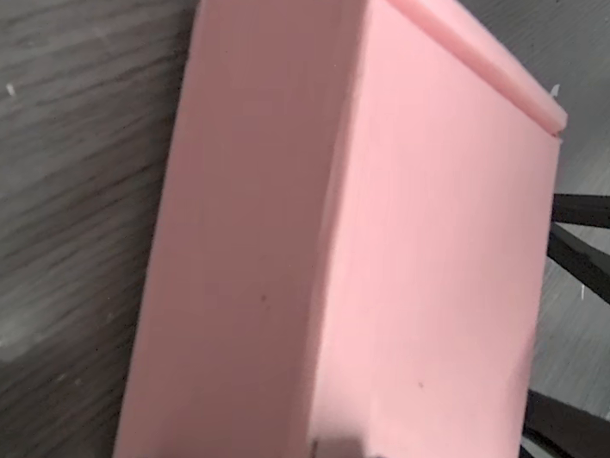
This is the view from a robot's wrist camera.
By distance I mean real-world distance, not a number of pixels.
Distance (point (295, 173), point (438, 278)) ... 41 mm
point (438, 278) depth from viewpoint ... 117 mm
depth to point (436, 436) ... 122 mm
